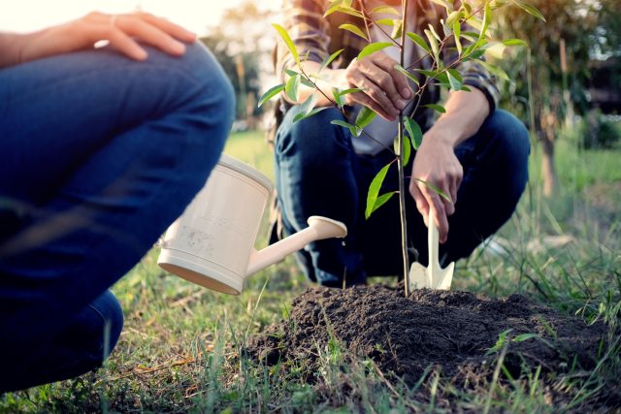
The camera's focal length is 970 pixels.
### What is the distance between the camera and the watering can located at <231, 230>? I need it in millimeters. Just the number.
1474

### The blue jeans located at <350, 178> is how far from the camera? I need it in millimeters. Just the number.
1672

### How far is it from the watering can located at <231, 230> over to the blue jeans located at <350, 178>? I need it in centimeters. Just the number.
28.7

